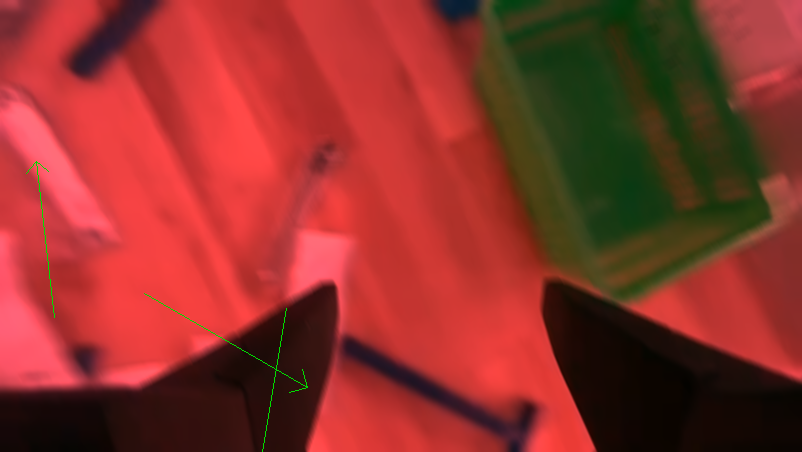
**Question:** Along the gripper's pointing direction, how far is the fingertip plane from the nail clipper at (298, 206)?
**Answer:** 10.7 cm

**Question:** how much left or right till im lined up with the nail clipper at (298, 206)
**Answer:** 6.8 cm left

